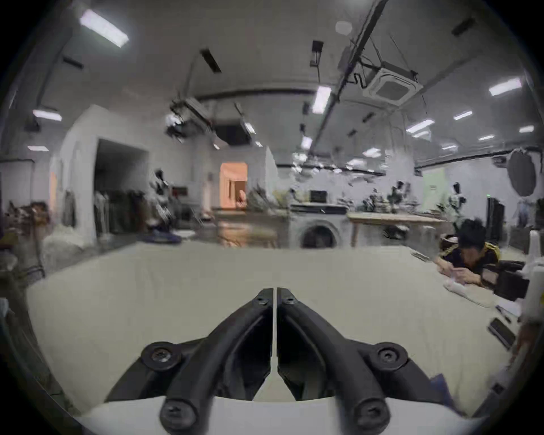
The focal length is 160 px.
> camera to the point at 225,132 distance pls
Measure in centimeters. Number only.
512.8
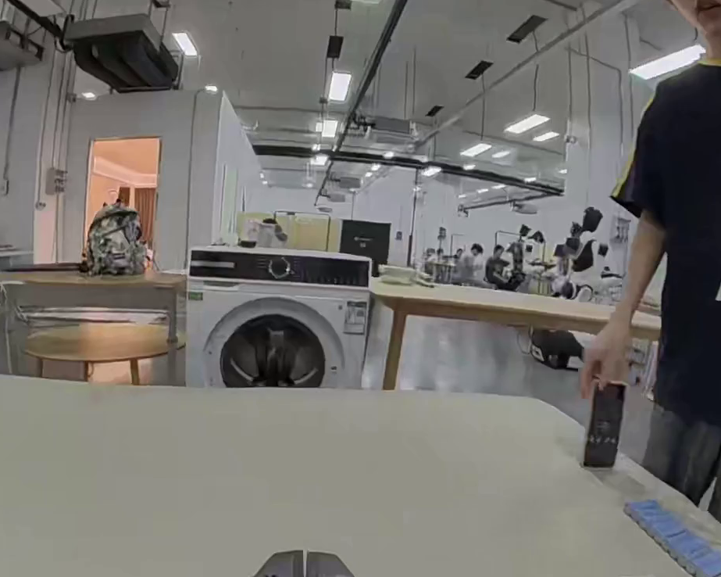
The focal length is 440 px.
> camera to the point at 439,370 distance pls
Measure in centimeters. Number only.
376.5
